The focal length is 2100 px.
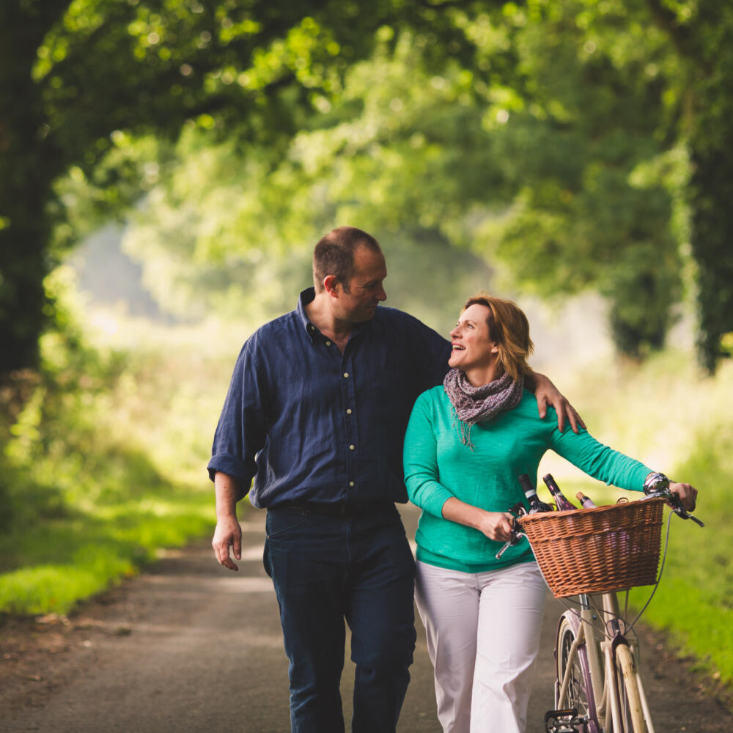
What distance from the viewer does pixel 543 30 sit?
48.6m

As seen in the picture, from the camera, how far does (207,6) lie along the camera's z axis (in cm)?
2614

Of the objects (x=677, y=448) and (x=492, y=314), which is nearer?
(x=492, y=314)

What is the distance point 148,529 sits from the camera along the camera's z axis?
2303 centimetres

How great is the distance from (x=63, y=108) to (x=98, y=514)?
531 centimetres

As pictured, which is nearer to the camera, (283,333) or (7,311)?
(283,333)

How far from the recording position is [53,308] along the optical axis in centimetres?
2633

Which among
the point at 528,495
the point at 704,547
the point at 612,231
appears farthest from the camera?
the point at 612,231

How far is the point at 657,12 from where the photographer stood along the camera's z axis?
3434 cm

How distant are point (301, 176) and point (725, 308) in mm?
23500

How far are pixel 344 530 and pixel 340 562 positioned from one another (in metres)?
0.13

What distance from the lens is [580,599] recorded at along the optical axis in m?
8.02

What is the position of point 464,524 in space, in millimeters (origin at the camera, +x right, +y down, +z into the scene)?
(351, 567, 7520)

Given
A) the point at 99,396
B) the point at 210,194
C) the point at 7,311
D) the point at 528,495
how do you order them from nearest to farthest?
1. the point at 528,495
2. the point at 7,311
3. the point at 99,396
4. the point at 210,194

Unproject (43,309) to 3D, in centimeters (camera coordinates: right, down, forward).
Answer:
(-400, -70, 2600)

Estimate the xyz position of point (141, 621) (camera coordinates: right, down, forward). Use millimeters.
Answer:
(-1709, 1931, 15898)

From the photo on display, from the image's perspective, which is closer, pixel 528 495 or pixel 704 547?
pixel 528 495

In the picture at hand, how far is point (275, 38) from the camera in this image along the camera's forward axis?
27.9 m

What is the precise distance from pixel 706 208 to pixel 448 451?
87.2 feet

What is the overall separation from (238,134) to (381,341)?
2352cm

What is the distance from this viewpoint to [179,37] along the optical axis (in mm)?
27609

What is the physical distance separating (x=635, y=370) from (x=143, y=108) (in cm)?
2588

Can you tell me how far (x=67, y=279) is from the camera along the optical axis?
3334cm
